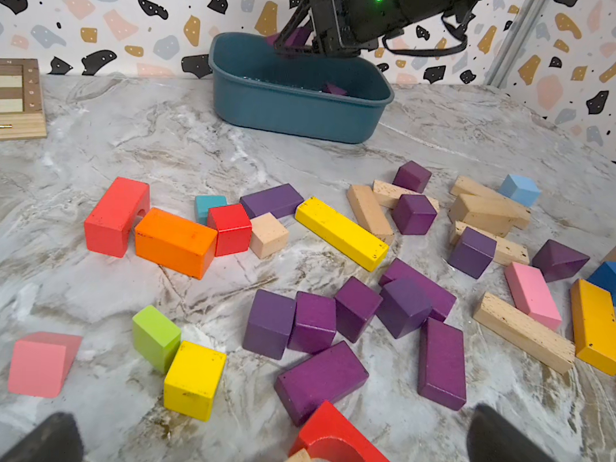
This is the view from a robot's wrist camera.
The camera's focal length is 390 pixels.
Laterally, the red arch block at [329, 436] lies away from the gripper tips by 1.2 in to the right.
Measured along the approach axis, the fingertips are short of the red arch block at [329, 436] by 2.9 in.
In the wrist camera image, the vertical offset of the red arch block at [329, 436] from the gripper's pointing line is 4.4 in down.
